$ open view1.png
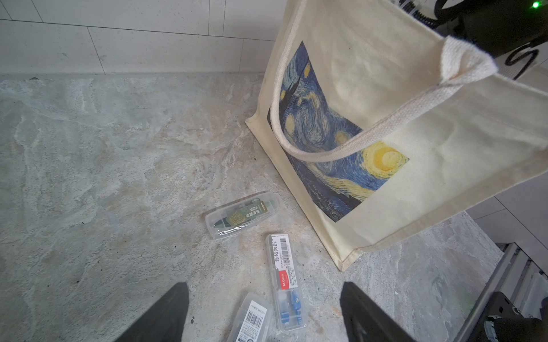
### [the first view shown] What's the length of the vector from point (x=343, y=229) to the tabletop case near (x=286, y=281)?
About 114 millimetres.

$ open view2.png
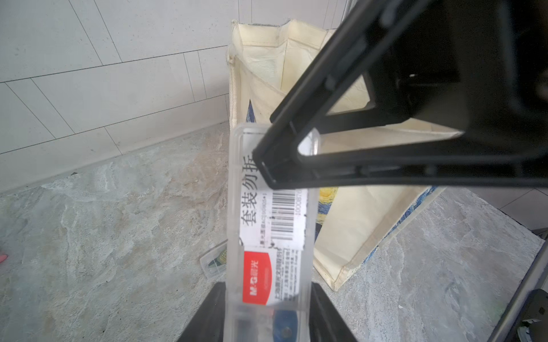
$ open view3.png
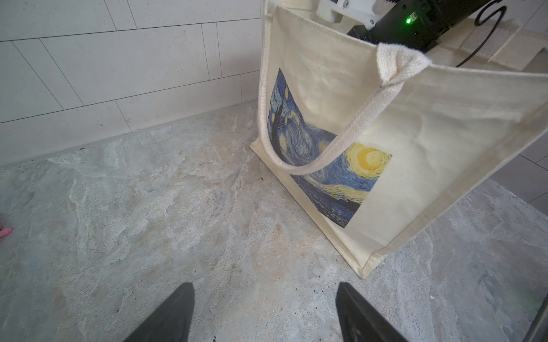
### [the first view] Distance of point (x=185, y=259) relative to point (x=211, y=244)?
Straight line: 39 millimetres.

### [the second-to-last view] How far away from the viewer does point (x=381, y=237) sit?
I'd say 218 millimetres.

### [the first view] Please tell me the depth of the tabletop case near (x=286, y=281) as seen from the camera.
The tabletop case near (x=286, y=281) sits about 280 millimetres away.

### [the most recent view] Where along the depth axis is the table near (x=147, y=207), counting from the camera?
It's 362 millimetres away.

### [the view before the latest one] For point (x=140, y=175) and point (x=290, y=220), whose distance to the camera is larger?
Point (x=140, y=175) is deeper.

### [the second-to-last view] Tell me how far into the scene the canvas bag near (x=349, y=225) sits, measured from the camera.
Around 239 millimetres.

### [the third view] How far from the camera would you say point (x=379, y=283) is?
Its depth is about 309 millimetres.

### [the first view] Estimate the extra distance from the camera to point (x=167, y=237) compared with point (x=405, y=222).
Around 50 millimetres deeper.

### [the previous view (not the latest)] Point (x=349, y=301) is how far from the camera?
Somewhere near 325 millimetres.

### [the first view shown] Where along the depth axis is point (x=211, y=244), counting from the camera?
Close to 290 millimetres.

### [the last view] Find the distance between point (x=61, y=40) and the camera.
The depth is 362 millimetres.

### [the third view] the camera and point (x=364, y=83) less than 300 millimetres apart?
Yes.

